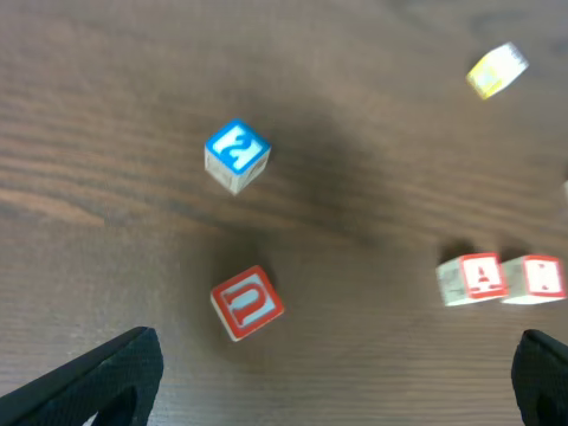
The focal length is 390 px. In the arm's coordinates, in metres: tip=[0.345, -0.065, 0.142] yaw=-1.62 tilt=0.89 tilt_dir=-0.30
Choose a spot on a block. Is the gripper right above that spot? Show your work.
Block: at (245, 301)
Going straight down, the gripper lands at: (256, 363)
Gap right in the image ≈ -0.012 m
Gap up in the image ≈ 0.030 m
Image right, in the arm's axes = (cos(yaw), sin(yaw)) = (cos(-1.62), sin(-1.62)) = (-0.049, -0.999)
Image up, in the arm's axes = (-sin(yaw), cos(yaw)) = (0.999, -0.049)
Move = gap right × image right + gap up × image up = -0.012 × (-0.049, -0.999) + 0.030 × (0.999, -0.049) = (0.031, 0.011) m
New position = tip + move = (0.345, -0.065) + (0.031, 0.011) = (0.376, -0.054) m
Length of the move = √(0.031² + 0.011²) = 0.033 m
Lined up (within 0.02 m)? 0.033 ≥ 0.02, so no
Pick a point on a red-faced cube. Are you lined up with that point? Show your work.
Red-faced cube: at (533, 271)
Going straight down, the gripper lands at: (256, 363)
Gap right in the image ≈ 0.184 m
Gap up in the image ≈ 0.063 m
Image right, in the arm's axes = (cos(yaw), sin(yaw)) = (cos(-1.62), sin(-1.62)) = (-0.049, -0.999)
Image up, in the arm's axes = (-sin(yaw), cos(yaw)) = (0.999, -0.049)
Move = gap right × image right + gap up × image up = 0.184 × (-0.049, -0.999) + 0.063 × (0.999, -0.049) = (0.054, -0.187) m
New position = tip + move = (0.345, -0.065) + (0.054, -0.187) = (0.399, -0.252) m
Length of the move = √(0.054² + (-0.187)²) = 0.195 m
Lined up (within 0.02 m)? 0.195 ≥ 0.02, so no
